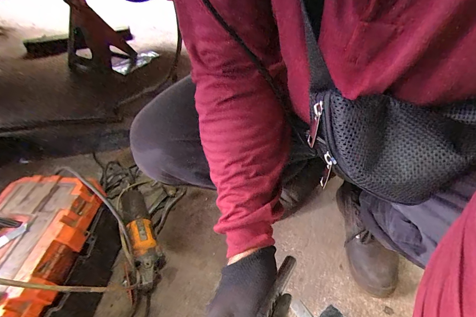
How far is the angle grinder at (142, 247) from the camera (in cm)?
65.8
